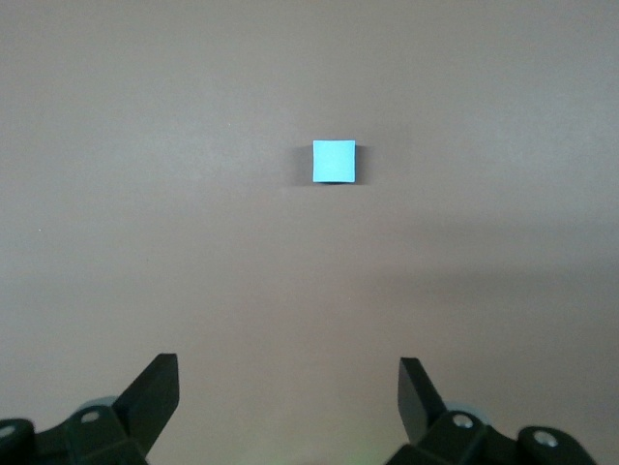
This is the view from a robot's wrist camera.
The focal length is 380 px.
<question>Depth reading at the blue block near (333, 162)? (in m) Number only.</question>
<answer>0.543</answer>
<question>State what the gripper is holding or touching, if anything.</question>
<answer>Nothing</answer>
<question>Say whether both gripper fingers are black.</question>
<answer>Yes, both gripper fingers are black.</answer>
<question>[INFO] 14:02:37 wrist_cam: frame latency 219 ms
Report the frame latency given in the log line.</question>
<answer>The frame latency is 219 ms.</answer>
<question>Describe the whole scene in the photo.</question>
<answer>A small light blue, square-looking block sits on a plain greyish surface, with soft shadows on either side of it. Two black gripper fingers with visible screws reach in from the bottom left and bottom right corners.</answer>
